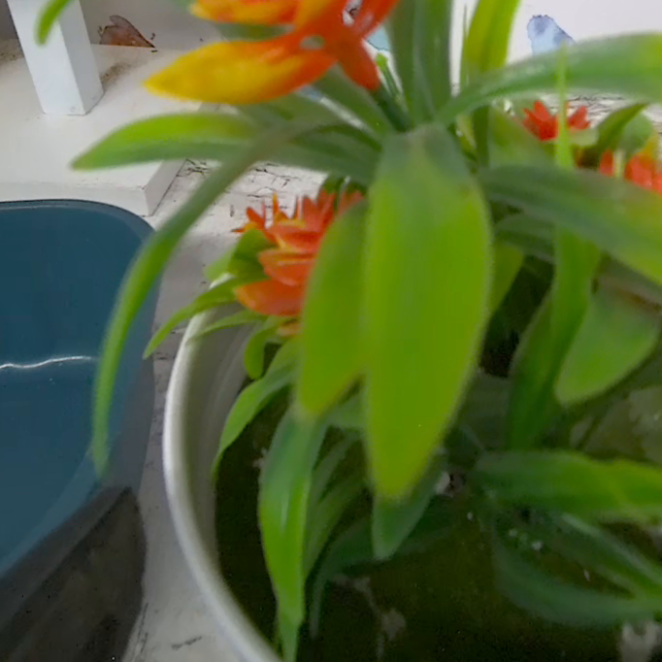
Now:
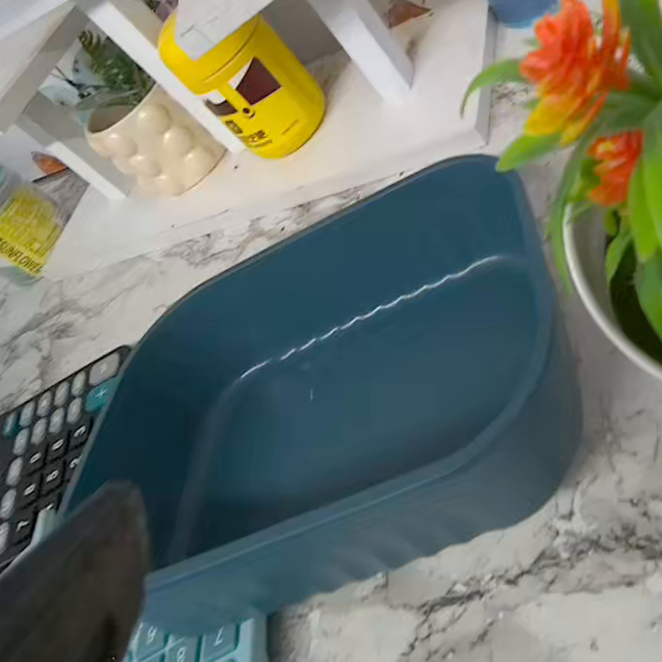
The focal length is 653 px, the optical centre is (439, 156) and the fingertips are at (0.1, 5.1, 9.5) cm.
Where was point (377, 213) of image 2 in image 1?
out of view
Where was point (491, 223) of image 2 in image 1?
[101, 308]
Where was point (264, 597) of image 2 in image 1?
out of view
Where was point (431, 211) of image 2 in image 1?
[19, 259]
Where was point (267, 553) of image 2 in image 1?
out of view
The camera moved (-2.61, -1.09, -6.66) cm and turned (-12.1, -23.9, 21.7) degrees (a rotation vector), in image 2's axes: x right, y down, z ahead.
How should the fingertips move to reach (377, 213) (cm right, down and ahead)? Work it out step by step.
Match in image 1: out of view, so can't triangulate
Estimated depth ~ 35.7 cm
Right of the camera ~ -3.4 cm
Down from the camera ~ 2.9 cm
From the fingertips = (right, down, depth) - fingertips = (-3.4, 2.9, 35.7) - (0.1, 5.1, 9.5) = (-3.5, -2.2, 26.2) cm
Is that point where the fingertips would close? no
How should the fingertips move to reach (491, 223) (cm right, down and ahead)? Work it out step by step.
Match in image 1: (101, 308)
Lens distortion: small, but non-square pixels can throw off triangulation
Estimated depth ~ 35.6 cm
Right of the camera ~ 2.9 cm
Down from the camera ~ 3.4 cm
From the fingertips = (right, down, depth) - fingertips = (2.9, 3.4, 35.6) - (0.1, 5.1, 9.5) = (2.8, -1.7, 26.1) cm
Is that point where the fingertips would close? no
